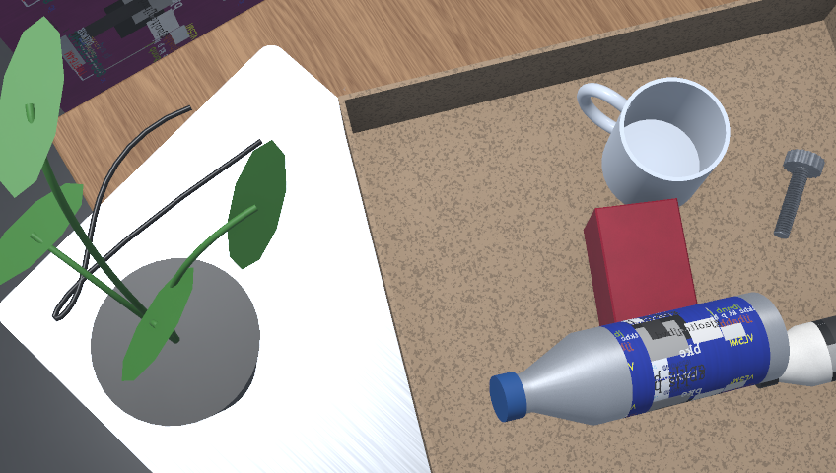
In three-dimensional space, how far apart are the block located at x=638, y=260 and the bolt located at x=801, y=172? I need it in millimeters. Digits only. 162
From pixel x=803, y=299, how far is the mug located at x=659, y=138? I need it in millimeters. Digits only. 163
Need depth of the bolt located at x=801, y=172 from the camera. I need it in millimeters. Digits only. 851
